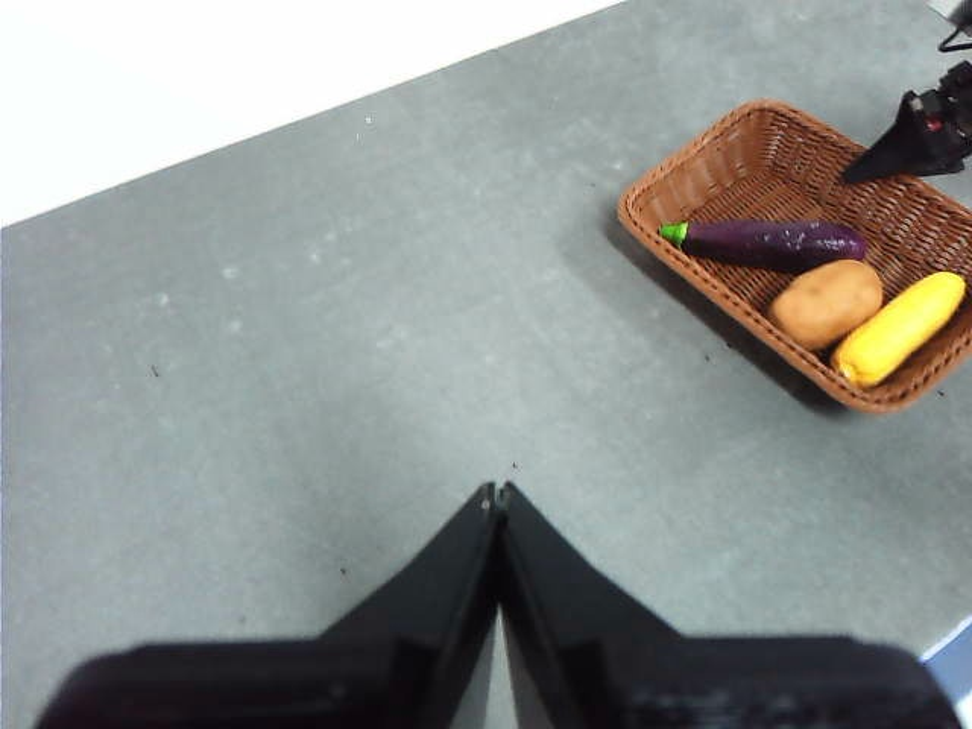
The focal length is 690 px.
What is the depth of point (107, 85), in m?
0.667
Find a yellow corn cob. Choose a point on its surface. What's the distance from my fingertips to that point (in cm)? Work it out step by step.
Where the fingertips would meet: at (497, 505), depth ≈ 13.3 cm
Yellow corn cob: at (901, 327), depth ≈ 51.7 cm
Ahead = object depth - fingertip depth = 51.7 - 13.3 = 38.4 cm
Right of the fingertips ≈ 30.1 cm
Down from the fingertips ≈ -5.6 cm
Total distance = √(ahead² + right² + down²) = √(38.4² + 30.1² + (-5.6)²) = 49.1 cm
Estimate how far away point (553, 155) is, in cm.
74.6
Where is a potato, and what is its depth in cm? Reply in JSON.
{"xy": [825, 302], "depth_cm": 53.5}
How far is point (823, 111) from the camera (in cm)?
76.9
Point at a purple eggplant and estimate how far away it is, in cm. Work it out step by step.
Position in the image: (773, 239)
Opposite edges: (761, 267), (762, 220)
Size in pixels = √((762 - 761)² + (267 - 220)²) = 47 px
Actual size ≈ 4.0 cm
Distance from the camera = focal length · actual size / size in pixels = 690 · 4.0 / 47 = 58.7 cm
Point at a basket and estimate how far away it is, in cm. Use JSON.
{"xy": [726, 302], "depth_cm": 54.8}
